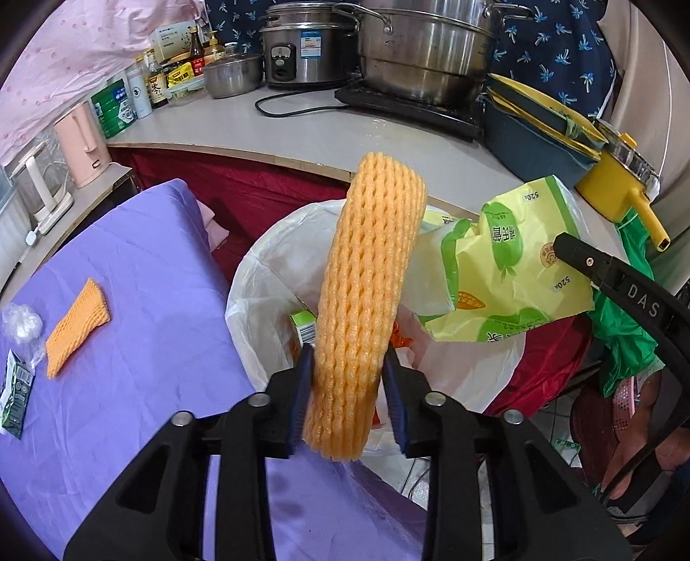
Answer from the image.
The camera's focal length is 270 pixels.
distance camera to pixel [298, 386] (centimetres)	8
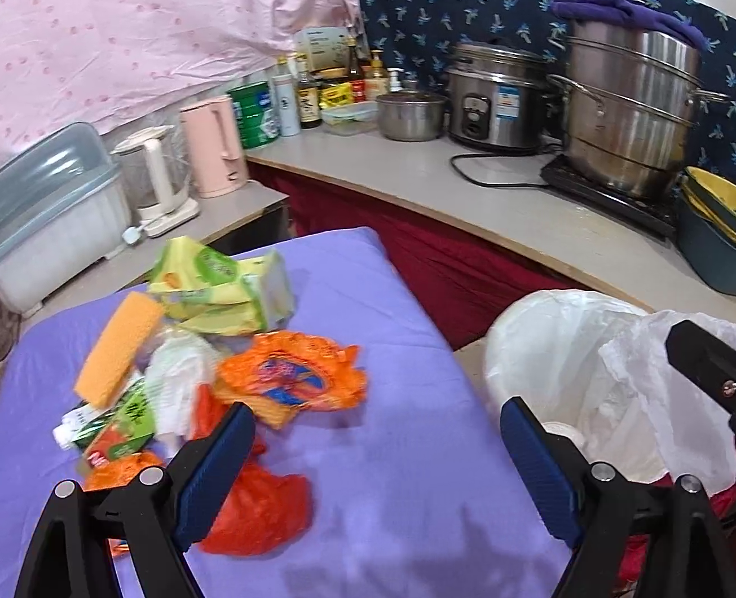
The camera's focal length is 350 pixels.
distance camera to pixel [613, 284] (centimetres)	37
